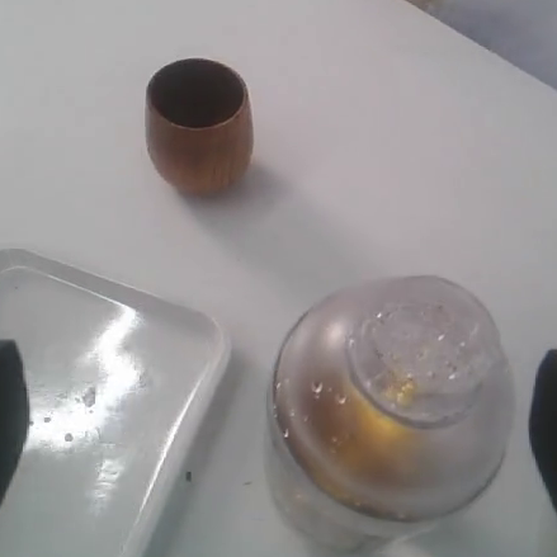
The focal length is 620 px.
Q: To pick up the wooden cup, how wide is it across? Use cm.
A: 6.8 centimeters
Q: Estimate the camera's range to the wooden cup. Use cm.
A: 43.2 centimeters
